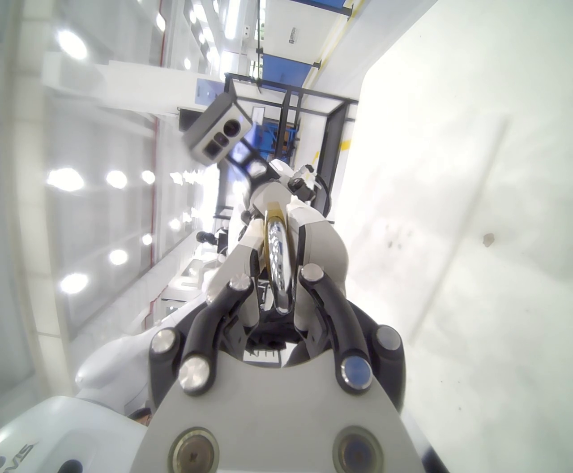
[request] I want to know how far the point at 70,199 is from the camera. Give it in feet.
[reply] 9.8 ft
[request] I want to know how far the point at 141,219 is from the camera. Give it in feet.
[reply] 15.4 ft
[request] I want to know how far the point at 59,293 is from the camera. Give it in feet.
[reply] 9.0 ft
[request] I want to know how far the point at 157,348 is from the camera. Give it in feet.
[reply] 0.2 ft
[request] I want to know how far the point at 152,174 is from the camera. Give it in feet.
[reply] 16.0 ft
